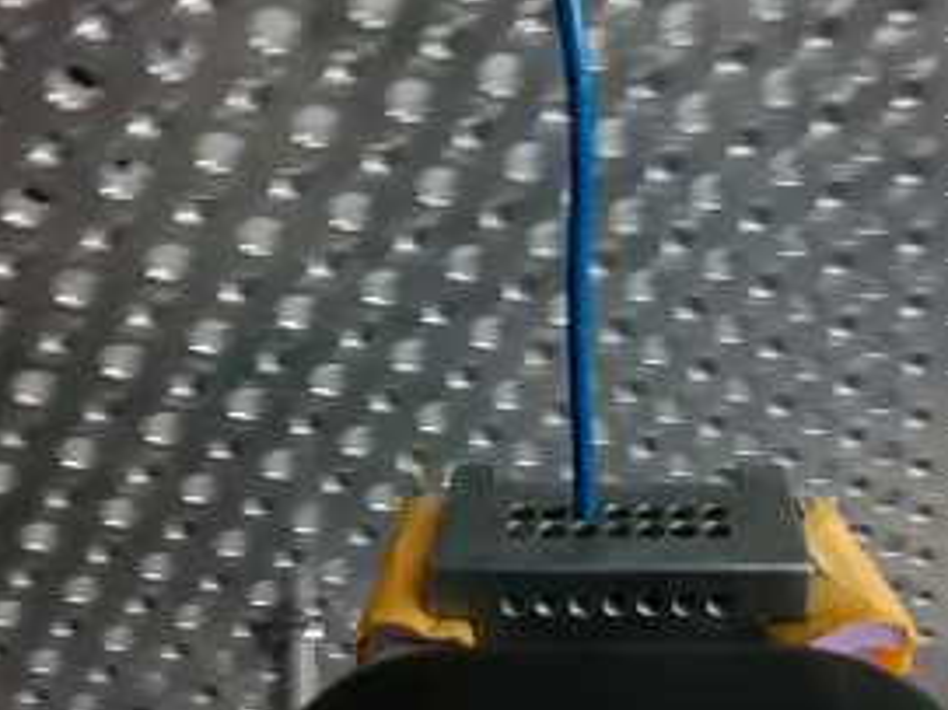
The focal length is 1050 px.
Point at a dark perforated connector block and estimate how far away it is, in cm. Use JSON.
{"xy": [683, 571], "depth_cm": 11.1}
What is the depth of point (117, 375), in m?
0.239
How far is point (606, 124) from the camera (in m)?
0.232
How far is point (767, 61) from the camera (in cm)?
23.2
